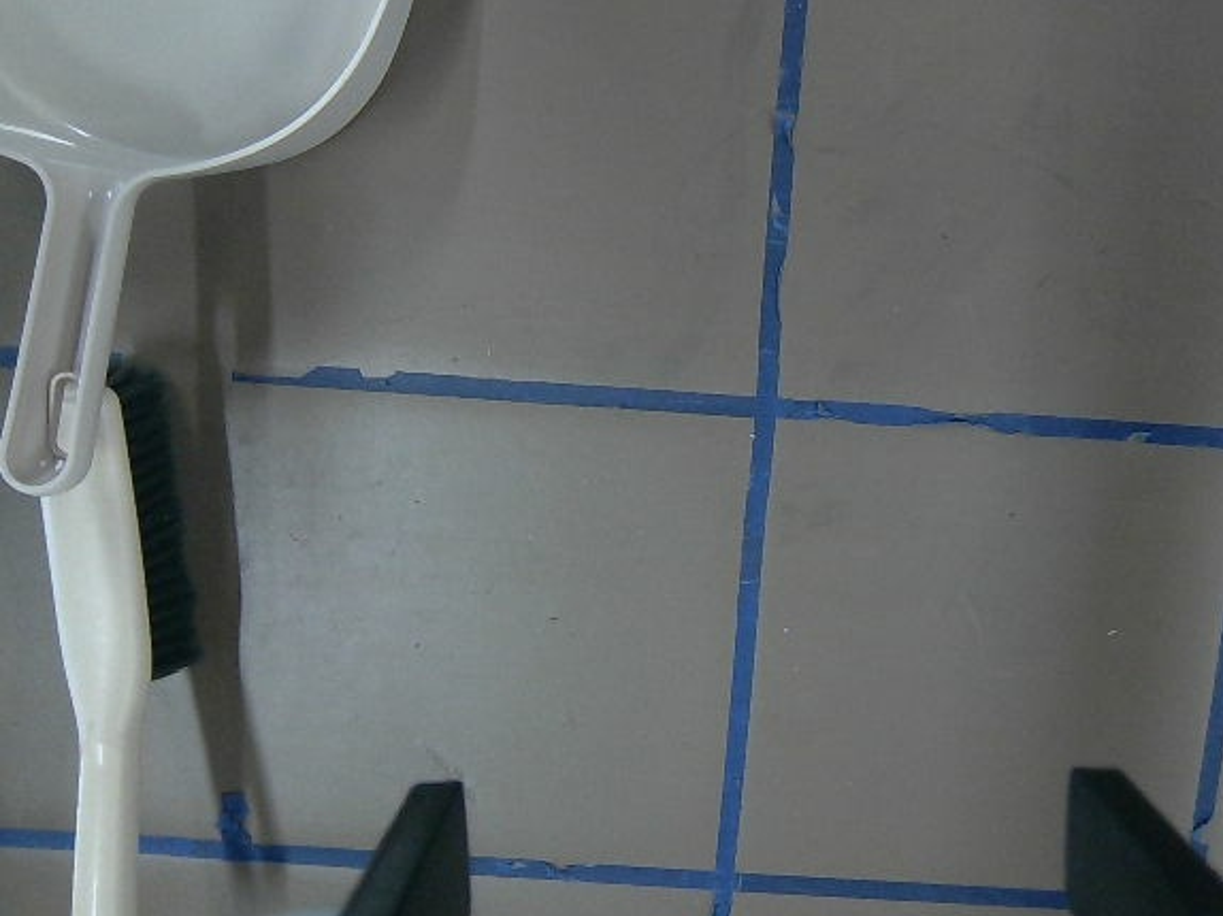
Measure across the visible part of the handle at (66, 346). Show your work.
True size ≈ 12.8 cm
Edge pixels: (44, 494), (93, 170)
Size in pixels = sqrt((93 - 44)^2 + (494 - 170)^2) = 328 px
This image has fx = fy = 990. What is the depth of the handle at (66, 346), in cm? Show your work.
Depth = focal length * true size / size in pixels = 990 * 12.8 / 328 = 38.6 cm
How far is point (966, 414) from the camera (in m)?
0.47
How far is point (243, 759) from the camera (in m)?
0.49
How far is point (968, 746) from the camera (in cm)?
49.0
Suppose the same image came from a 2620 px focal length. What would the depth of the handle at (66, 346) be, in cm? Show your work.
Depth = focal length * true size / size in pixels = 2620 * 12.8 / 328 = 102.2 cm
